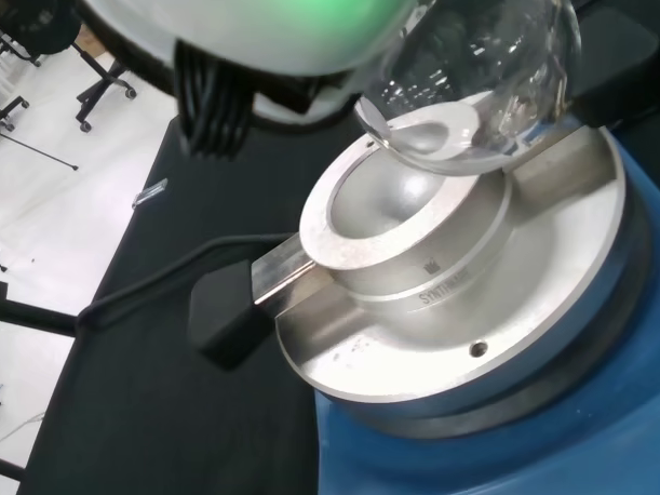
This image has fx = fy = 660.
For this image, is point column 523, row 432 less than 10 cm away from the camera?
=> no
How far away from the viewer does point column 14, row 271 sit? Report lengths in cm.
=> 317.8 cm
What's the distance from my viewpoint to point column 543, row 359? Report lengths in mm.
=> 201 mm
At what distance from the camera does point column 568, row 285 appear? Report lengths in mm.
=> 200 mm
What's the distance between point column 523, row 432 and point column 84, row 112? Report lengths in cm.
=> 428.6 cm
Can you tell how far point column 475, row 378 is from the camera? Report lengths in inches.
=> 7.8 in
